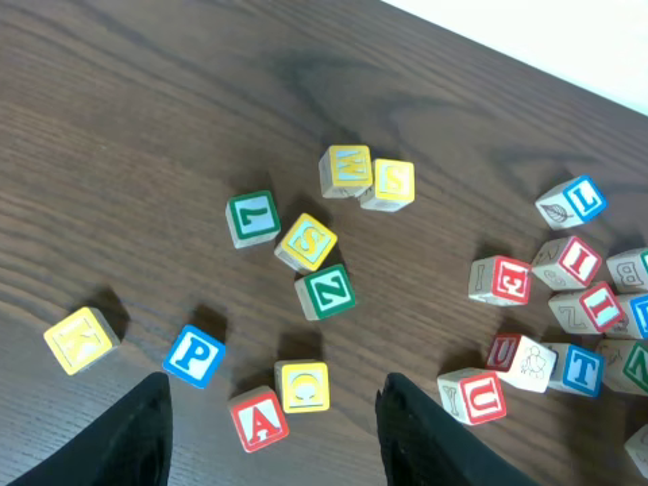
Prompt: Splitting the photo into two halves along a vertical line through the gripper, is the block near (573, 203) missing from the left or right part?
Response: Left.

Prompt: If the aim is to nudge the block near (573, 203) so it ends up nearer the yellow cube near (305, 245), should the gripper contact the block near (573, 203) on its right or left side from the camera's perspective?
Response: Right.

